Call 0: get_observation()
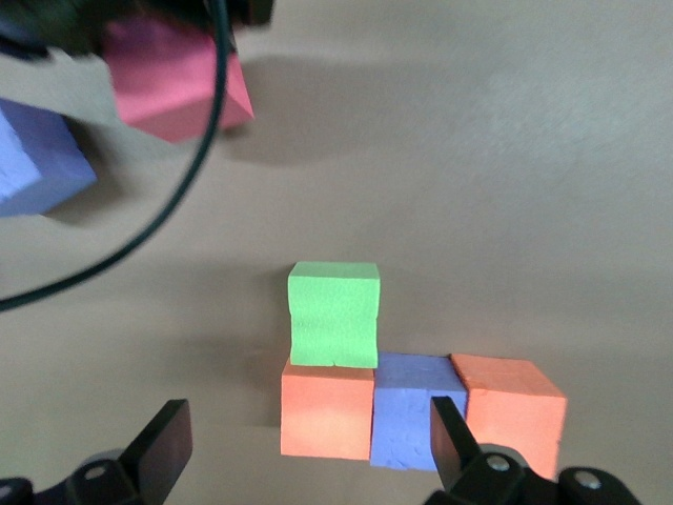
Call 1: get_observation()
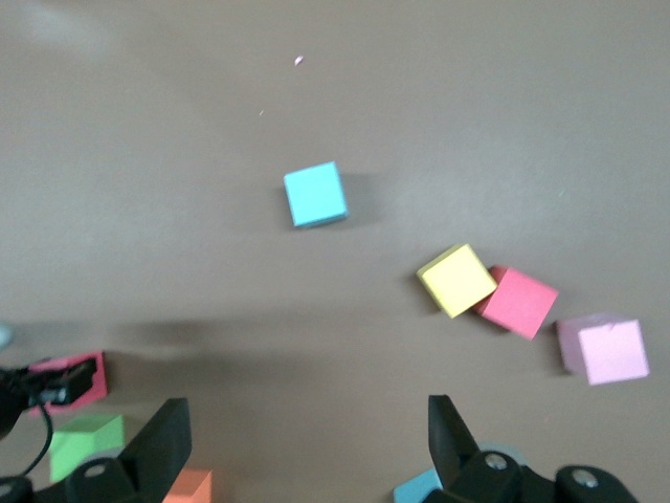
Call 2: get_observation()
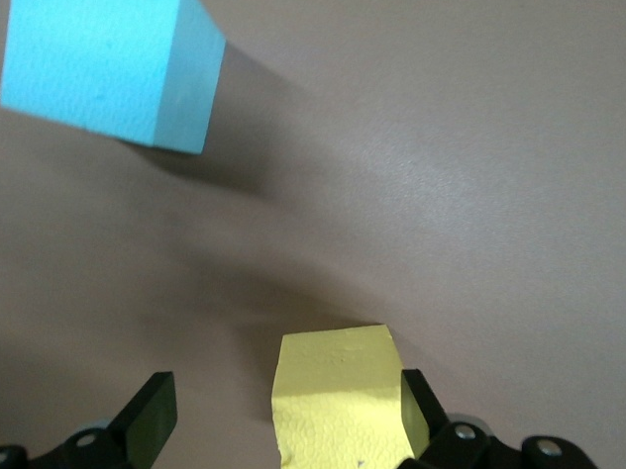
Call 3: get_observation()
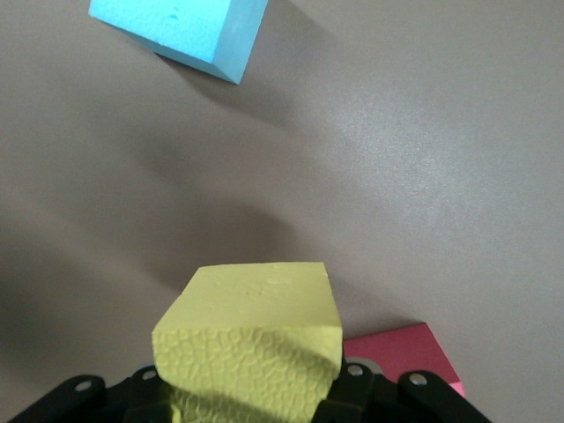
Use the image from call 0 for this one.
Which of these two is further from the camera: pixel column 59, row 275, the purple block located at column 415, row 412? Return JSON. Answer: {"answer": "pixel column 59, row 275"}
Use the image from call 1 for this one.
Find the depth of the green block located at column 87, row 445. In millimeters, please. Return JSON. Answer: {"answer_mm": 489}
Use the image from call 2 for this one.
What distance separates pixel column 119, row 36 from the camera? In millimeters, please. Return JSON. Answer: {"answer_mm": 135}
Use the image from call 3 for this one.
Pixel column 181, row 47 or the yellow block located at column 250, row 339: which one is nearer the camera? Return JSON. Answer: {"answer": "yellow block located at column 250, row 339"}
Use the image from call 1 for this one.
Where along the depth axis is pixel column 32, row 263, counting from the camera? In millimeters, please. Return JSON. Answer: {"answer_mm": 560}
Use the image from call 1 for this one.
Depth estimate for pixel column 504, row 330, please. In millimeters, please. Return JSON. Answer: {"answer_mm": 496}
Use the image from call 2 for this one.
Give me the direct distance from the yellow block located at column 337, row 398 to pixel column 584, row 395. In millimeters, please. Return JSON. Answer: {"answer_mm": 161}
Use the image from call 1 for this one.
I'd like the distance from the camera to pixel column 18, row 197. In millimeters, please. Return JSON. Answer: {"answer_mm": 562}
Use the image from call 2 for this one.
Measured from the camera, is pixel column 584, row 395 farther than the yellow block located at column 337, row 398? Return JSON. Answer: {"answer": true}
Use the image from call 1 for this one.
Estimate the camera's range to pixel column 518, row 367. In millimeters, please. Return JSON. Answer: {"answer_mm": 495}
